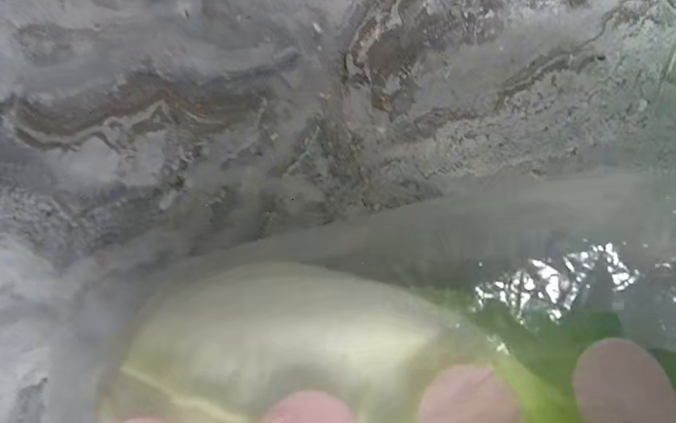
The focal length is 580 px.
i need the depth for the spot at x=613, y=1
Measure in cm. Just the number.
24.5
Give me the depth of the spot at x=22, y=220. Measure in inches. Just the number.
8.7
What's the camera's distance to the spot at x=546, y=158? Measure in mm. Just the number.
243
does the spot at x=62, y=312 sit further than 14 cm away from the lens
yes
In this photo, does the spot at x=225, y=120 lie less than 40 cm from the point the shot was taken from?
yes
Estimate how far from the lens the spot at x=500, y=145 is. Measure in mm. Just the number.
240
